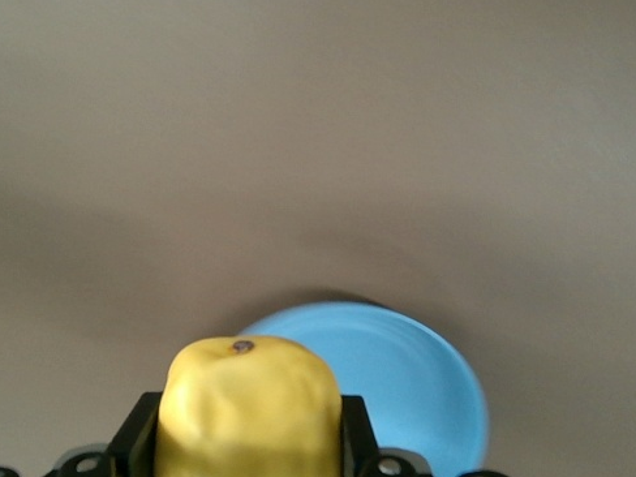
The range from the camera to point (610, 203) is 0.332 meters.
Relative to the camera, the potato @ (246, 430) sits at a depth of 0.125 meters.
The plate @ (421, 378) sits 0.349 meters from the camera.
